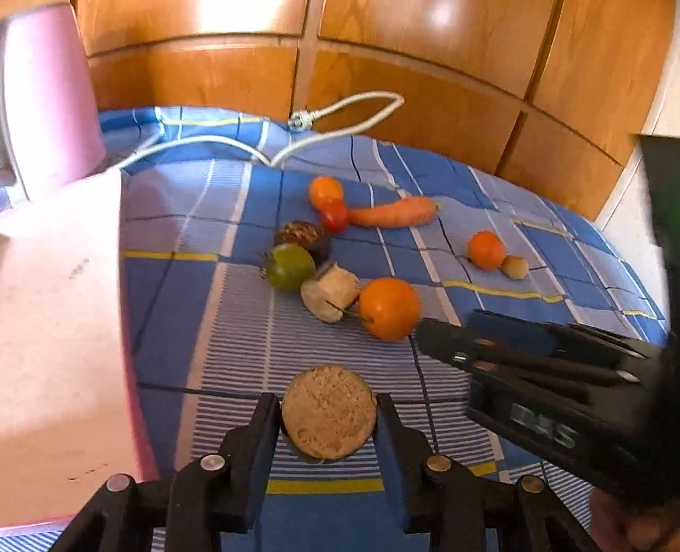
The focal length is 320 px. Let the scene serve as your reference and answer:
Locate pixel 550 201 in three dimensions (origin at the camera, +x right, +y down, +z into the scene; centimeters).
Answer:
(42.9, -16.6, 54.1)

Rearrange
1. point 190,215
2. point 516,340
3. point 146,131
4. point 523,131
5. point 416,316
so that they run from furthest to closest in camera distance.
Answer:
point 523,131 > point 146,131 > point 190,215 > point 416,316 > point 516,340

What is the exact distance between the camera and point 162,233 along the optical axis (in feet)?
0.758

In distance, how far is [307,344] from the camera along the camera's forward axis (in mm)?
186

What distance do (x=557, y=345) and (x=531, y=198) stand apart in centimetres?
47.1

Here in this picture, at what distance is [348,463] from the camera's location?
13.5 centimetres

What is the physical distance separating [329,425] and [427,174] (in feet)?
1.327

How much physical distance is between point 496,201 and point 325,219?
0.304 metres

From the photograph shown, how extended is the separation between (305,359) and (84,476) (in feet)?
0.460

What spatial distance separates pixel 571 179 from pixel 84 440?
0.843 metres

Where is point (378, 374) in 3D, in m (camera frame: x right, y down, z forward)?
(0.023, 0.057, 0.180)

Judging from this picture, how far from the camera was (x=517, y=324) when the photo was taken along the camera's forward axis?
0.153 meters

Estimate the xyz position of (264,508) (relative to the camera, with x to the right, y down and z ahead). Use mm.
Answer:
(-33, 101, 111)

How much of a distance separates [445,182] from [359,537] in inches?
16.62

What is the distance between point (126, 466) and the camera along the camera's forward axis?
10.4 cm

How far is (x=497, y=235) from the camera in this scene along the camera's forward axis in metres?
0.355

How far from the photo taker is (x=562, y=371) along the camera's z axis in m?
0.086

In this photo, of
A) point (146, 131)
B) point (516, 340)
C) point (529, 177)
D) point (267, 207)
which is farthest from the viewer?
point (529, 177)

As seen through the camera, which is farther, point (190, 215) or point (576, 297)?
point (576, 297)

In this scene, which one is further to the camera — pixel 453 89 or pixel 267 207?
pixel 453 89

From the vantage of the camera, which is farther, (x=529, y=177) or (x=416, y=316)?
(x=529, y=177)

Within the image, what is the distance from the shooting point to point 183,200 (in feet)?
0.881

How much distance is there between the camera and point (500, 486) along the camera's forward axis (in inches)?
2.47
